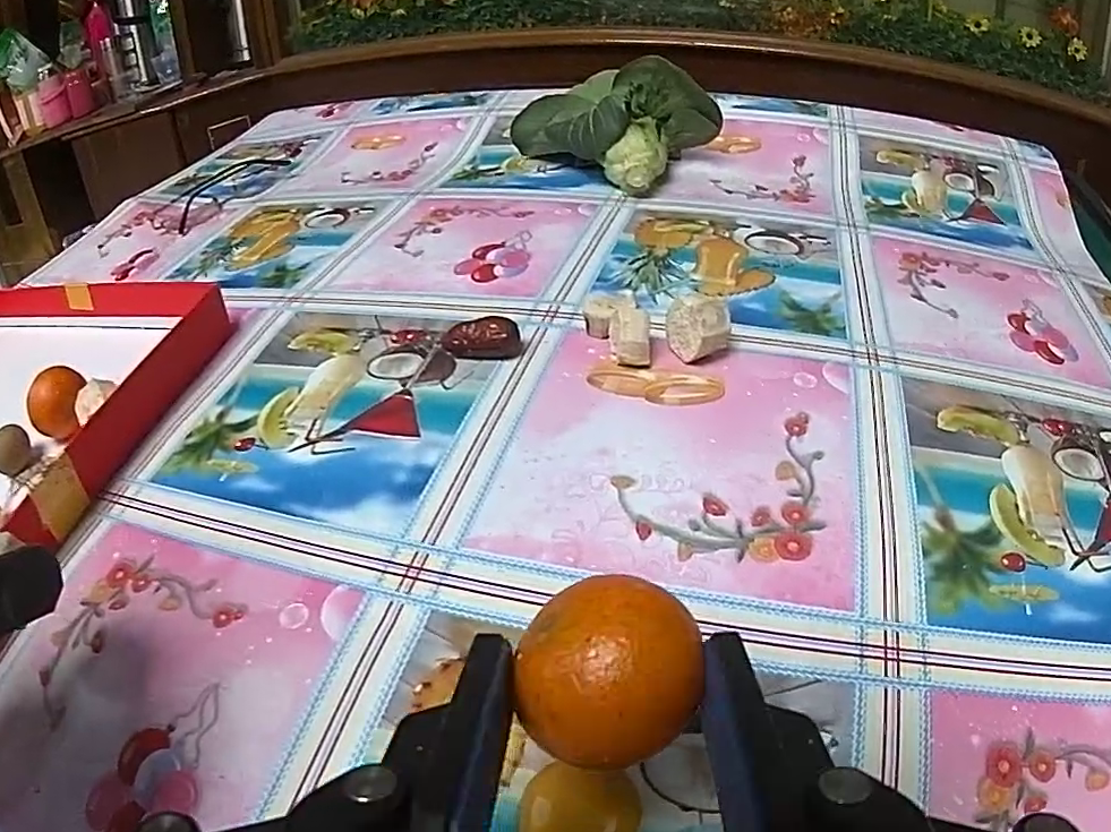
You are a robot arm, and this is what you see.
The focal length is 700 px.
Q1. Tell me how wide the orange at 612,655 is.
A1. 0.030 m

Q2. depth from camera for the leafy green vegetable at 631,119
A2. 0.411 m

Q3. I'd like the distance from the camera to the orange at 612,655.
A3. 0.104 m

